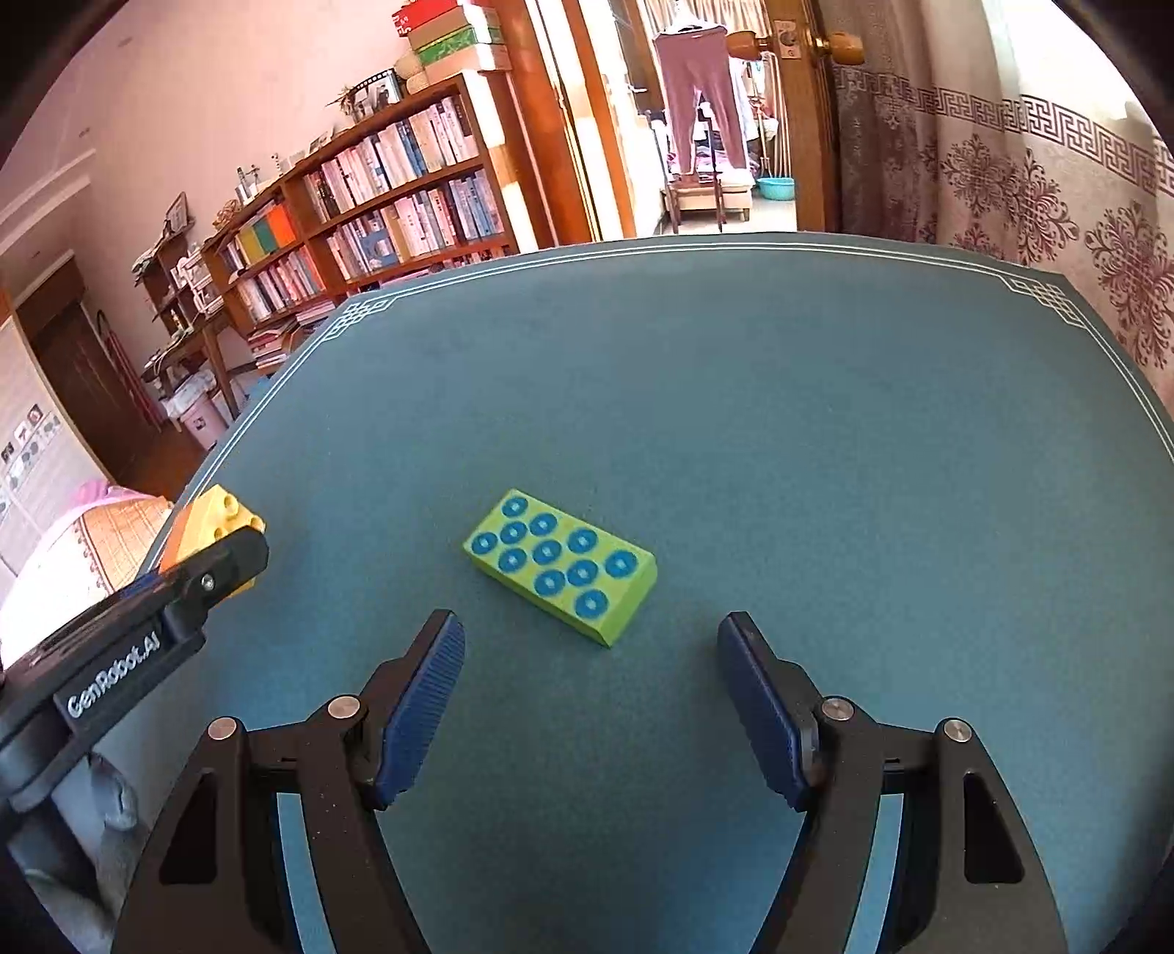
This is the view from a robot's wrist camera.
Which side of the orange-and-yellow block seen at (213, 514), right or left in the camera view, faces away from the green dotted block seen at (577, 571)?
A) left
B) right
A) left
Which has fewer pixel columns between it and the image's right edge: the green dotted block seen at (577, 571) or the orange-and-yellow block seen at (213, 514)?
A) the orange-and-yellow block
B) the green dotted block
B) the green dotted block
